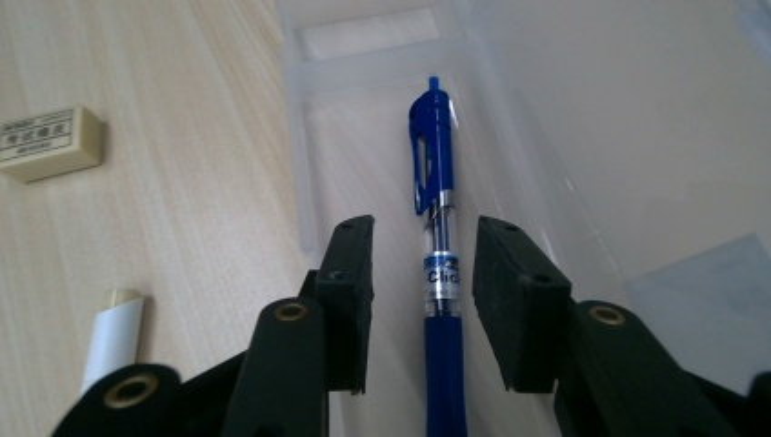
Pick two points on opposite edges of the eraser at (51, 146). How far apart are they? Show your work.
True size ≈ 2.5 cm
Endpoints: (44, 113), (57, 175)
Size in pixels = √((57 − 44)² + (175 − 113)²) = 63 px
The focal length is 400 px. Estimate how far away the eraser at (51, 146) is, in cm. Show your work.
Distance = focal length × true size / size in pixels = 400 × 2.5 / 63 = 15.9 cm
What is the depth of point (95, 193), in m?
0.16
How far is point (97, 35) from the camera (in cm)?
18.8
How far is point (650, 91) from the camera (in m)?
0.16
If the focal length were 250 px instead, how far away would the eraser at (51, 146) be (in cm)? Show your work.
Distance = focal length × true size / size in pixels = 250 × 2.5 / 63 = 9.9 cm
